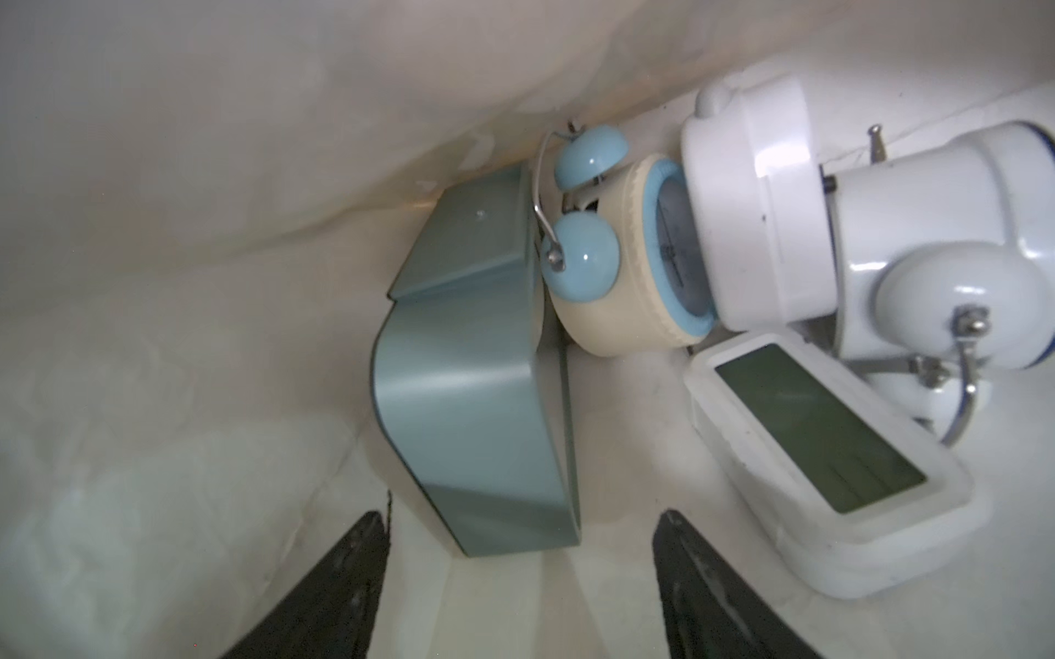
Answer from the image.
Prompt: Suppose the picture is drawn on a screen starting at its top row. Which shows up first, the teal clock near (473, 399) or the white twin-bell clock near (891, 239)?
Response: The white twin-bell clock

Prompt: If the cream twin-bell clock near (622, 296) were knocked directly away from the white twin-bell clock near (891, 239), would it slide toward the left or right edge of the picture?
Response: Left

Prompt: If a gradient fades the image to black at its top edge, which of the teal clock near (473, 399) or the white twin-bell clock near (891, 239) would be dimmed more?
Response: The white twin-bell clock

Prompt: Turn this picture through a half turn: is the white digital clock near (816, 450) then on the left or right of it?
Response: Left

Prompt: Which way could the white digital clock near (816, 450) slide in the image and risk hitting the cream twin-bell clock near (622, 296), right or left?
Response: Left

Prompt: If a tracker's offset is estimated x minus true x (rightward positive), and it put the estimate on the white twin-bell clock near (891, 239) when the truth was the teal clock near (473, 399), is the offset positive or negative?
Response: Positive

